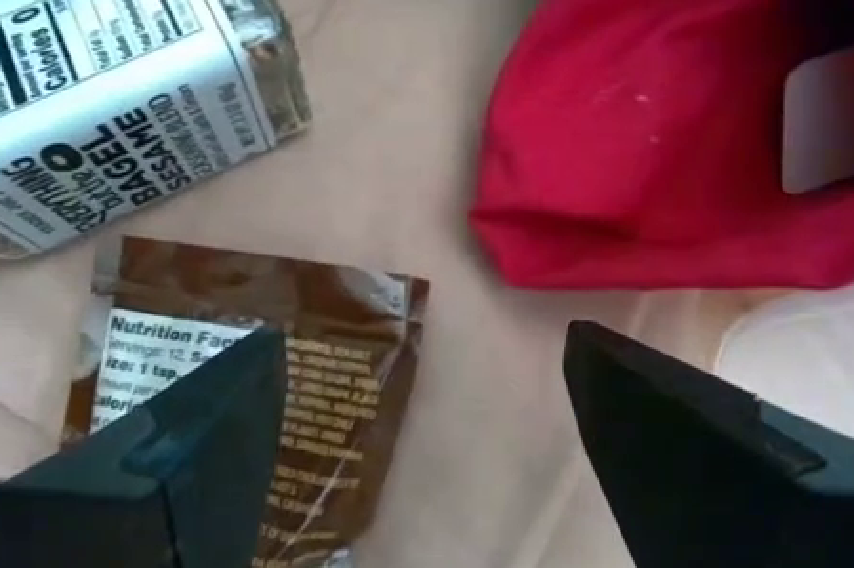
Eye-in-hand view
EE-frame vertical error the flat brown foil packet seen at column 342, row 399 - down by 23mm
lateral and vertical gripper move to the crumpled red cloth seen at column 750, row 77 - right by 76mm / up by 43mm
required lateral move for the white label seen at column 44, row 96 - left
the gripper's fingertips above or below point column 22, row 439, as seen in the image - above
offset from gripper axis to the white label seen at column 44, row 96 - left by 73mm / up by 41mm
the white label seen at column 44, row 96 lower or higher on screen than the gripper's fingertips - higher
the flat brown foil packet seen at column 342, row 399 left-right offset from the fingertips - left by 16mm
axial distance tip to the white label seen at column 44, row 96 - 26mm
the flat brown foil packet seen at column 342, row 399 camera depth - 136mm
